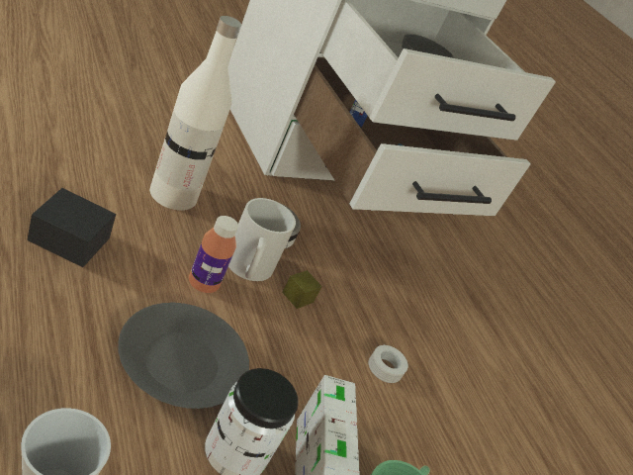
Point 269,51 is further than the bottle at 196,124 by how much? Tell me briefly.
10.1 inches behind.

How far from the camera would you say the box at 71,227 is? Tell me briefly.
Depth: 35.3 inches.

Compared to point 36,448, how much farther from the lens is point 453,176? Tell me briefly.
Point 453,176 is farther by 16.1 inches.

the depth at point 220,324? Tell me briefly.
Its depth is about 35.7 inches.

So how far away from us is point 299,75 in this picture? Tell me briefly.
Looks like 45.3 inches.

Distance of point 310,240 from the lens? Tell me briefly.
Around 45.4 inches.

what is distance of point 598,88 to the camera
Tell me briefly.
Somewhere near 97.0 inches.

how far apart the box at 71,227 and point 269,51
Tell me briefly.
I get 20.6 inches.

